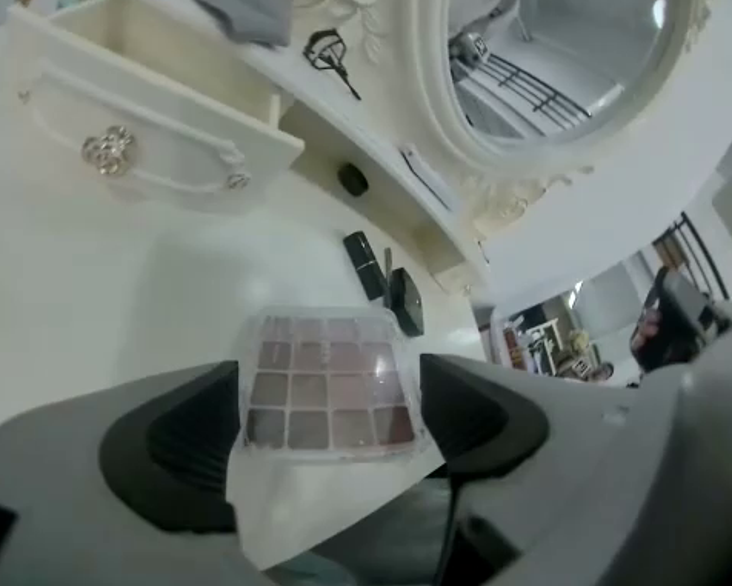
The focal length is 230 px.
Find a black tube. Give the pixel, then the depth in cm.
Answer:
(363,265), 24.5 cm

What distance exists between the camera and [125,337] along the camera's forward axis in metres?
0.075

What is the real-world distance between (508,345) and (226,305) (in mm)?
1358

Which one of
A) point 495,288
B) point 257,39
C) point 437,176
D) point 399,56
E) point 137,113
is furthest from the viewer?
point 495,288

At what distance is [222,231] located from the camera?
0.134 m

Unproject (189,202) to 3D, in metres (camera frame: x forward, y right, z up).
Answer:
(0.109, -0.106, 0.053)

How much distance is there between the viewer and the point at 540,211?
0.490 m

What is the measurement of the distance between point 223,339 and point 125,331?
5.3cm

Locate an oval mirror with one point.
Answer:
[565,31]

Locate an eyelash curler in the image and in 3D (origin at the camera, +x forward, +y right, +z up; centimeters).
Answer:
[331,54], at (14.2, -2.2, 21.2)

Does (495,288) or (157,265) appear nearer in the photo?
(157,265)

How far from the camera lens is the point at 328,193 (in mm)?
266

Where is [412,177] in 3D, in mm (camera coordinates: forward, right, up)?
(245, 57, 129)

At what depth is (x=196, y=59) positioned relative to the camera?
0.244 feet

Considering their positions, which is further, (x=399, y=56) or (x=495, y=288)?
(x=495, y=288)

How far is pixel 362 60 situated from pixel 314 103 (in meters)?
0.140

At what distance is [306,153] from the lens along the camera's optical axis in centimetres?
25.7

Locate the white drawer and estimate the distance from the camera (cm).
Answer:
(153, 131), 5.9 cm

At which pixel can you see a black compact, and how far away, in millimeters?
(406,300), 266 millimeters

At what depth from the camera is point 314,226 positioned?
0.221m

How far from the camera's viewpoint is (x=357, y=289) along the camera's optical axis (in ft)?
0.801

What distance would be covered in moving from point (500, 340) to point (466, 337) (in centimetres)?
66.7
